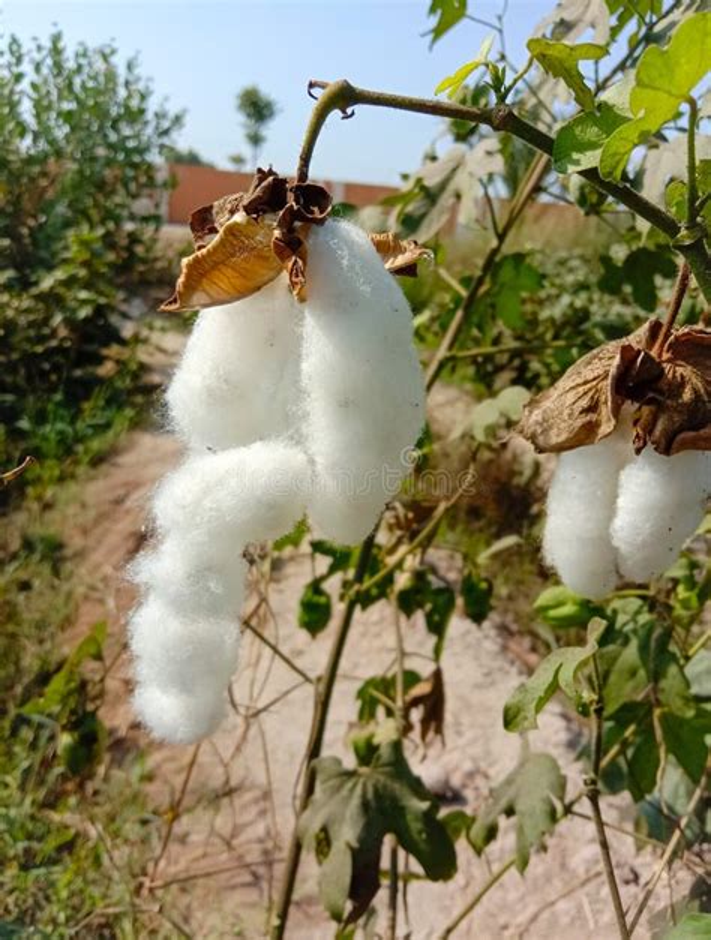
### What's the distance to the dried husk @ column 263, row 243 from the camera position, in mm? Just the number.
266

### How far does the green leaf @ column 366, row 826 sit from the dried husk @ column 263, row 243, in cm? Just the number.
24.4

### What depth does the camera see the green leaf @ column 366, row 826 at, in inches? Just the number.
17.8

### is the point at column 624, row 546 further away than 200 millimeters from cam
Yes

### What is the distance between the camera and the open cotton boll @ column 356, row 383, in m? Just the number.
0.258

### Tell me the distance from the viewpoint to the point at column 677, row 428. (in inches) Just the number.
11.1

